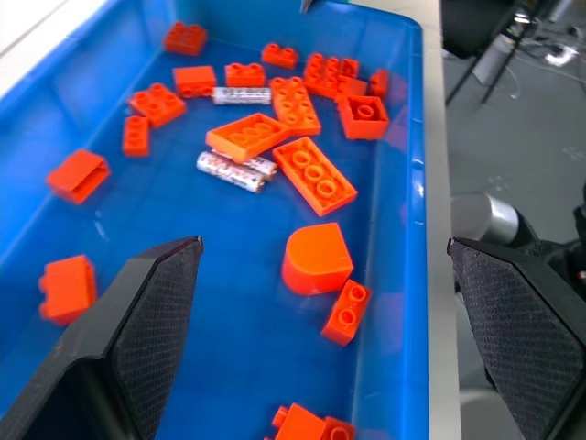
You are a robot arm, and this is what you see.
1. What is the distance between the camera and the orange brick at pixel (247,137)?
24.6cm
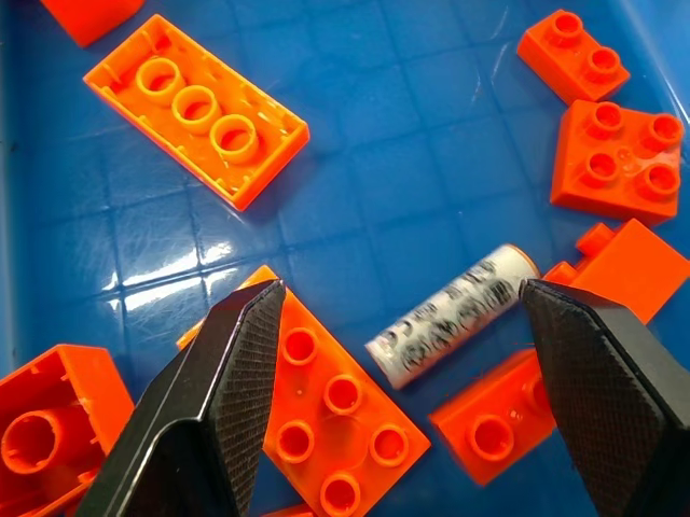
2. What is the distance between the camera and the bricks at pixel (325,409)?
10.6cm
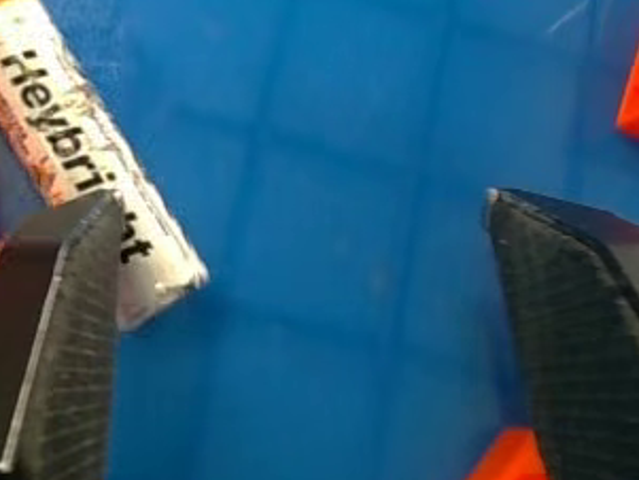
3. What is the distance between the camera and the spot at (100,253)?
9.3cm
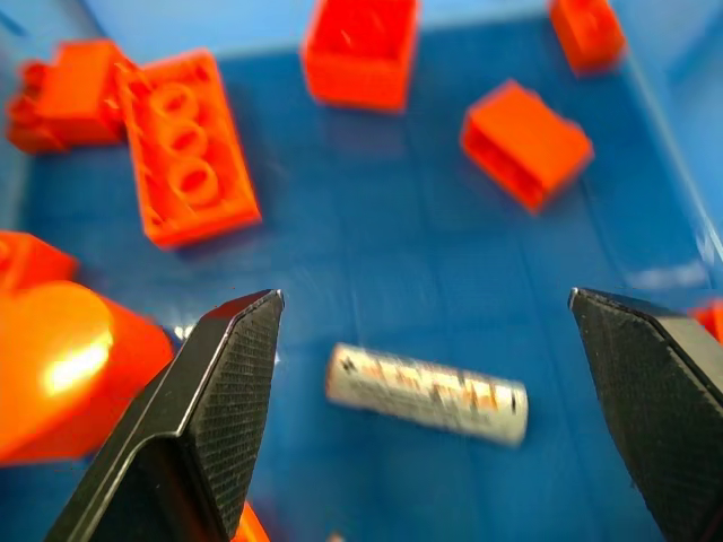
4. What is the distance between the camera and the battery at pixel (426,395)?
11.4cm
